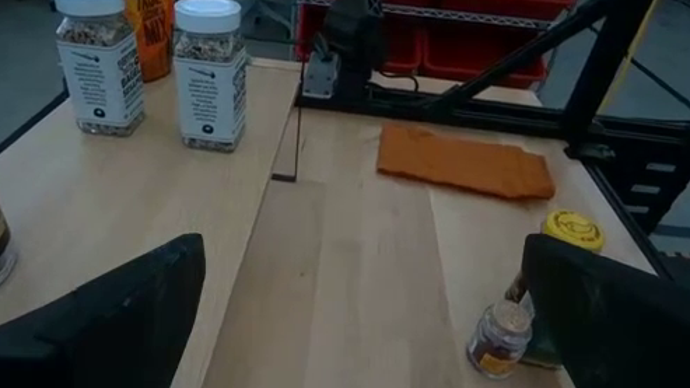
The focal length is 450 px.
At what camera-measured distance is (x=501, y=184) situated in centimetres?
60.4

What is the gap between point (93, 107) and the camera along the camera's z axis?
1.083 ft

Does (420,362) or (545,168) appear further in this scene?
(545,168)

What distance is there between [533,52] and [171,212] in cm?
59.3

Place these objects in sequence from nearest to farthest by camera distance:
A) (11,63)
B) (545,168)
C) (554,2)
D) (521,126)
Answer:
1. (545,168)
2. (521,126)
3. (554,2)
4. (11,63)

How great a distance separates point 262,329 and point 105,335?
34.1 cm

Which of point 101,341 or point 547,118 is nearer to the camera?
point 101,341

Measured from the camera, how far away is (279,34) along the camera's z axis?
117.21 inches

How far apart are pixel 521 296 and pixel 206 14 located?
36.9cm

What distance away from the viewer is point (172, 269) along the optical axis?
87mm

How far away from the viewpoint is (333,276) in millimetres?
450

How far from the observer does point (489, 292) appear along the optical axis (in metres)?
0.460

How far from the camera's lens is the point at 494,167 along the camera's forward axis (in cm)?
63.2

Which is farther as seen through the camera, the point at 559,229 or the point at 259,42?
the point at 259,42

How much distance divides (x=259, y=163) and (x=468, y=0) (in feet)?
6.103

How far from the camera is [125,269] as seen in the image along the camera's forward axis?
0.082 metres

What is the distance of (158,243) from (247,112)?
0.169 m

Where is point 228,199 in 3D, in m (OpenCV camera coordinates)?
(-0.080, 0.004, 0.307)

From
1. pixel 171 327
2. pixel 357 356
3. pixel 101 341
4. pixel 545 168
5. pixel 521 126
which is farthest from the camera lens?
pixel 521 126

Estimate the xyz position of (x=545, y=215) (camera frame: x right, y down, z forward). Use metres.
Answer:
(0.249, 0.026, 0.574)

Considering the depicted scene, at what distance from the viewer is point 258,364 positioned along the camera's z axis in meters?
0.365

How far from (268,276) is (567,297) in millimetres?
370

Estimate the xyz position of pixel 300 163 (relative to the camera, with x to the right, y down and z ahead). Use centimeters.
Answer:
(-5.9, -4.1, 59.3)
